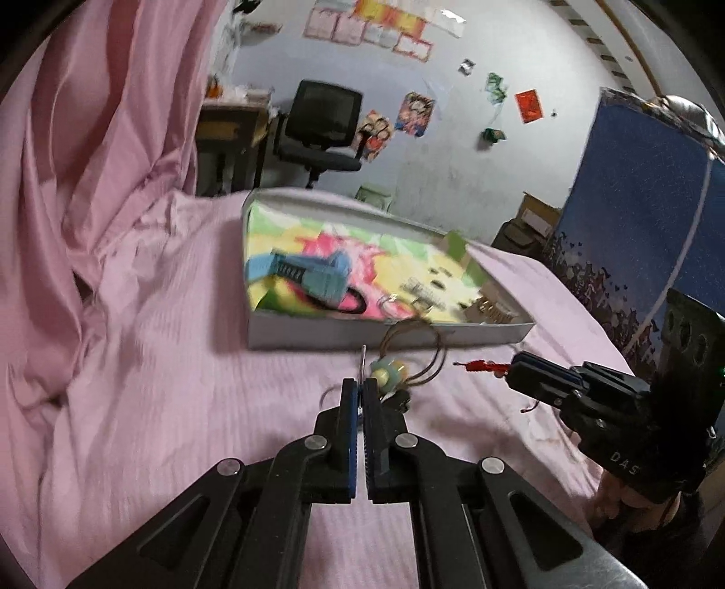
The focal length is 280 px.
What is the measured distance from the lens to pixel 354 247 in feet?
1.18

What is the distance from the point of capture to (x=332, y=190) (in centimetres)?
201.5

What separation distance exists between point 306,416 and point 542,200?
334.1 centimetres

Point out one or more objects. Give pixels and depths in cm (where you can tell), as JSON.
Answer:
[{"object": "red knotted cord charm", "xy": [480, 364]}, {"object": "thin metal key ring", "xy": [362, 361]}, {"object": "blue watch", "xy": [307, 272], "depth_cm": 22.0}, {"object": "pink bedsheet", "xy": [181, 361], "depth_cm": 15.2}, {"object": "beaded cord bracelet", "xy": [411, 357]}, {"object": "shallow box tray", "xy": [390, 332], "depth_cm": 21.1}]

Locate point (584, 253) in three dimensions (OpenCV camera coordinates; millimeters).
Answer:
(1151, -315, 1044)

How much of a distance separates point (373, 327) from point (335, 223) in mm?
249

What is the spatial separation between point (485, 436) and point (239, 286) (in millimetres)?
235

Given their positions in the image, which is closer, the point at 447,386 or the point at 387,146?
the point at 447,386

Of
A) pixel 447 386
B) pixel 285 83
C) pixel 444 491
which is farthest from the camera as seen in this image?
pixel 285 83

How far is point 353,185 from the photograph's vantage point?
202.5 centimetres

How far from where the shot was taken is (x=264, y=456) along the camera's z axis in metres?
0.12

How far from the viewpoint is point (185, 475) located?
9.7 cm

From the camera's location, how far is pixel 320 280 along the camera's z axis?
0.22 meters

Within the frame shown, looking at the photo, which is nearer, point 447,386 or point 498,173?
point 447,386

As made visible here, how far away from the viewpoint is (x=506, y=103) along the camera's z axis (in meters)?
1.68

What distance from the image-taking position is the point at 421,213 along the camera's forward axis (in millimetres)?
2308

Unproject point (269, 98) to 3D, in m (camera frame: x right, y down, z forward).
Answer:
(-0.547, -1.333, 1.264)

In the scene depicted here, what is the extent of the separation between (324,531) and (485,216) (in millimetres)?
2869
